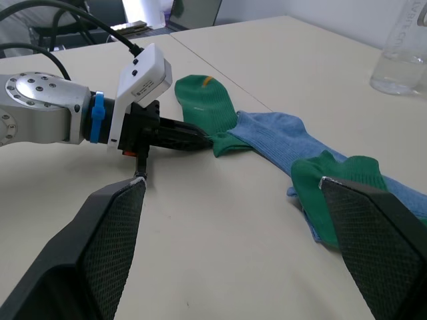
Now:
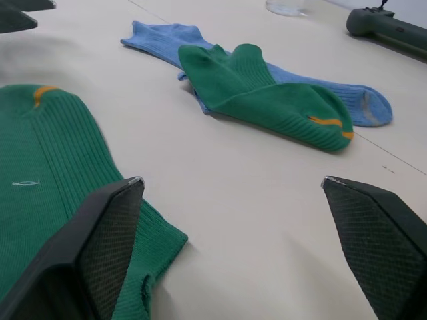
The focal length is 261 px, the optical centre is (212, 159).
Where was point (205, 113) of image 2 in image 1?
[315, 241]
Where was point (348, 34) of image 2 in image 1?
out of view
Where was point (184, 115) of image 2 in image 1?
[293, 242]
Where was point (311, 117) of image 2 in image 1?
out of view
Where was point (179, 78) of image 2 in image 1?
[289, 194]
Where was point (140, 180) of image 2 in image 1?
on the gripper
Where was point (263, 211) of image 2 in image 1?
out of view
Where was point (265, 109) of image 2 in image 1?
hidden
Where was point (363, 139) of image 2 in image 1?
out of view
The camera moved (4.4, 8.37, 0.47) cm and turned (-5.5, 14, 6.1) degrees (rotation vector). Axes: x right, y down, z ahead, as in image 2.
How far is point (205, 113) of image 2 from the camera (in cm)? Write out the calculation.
In image 1: (315, 241)
Lens distortion: small
Without the rotation = (315, 241) rotated by (5.5, -14, -6.1) degrees = (251, 203)
Shift in y = 203 − 113 = 90 px
Pixels from centre = 203 − 159 = 44 px
Depth = (focal length × move down − pixels from centre × move ahead) ÷ shift = (261 × 8.37 − 44 × 0.47) ÷ 90 = (2184.57 − 20.68) ÷ 90 = 2163.89 ÷ 90 = 24.0 cm
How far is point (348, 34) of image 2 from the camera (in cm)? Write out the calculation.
In image 1: out of view, so can't triangulate
Depth ≈ 44.4 cm
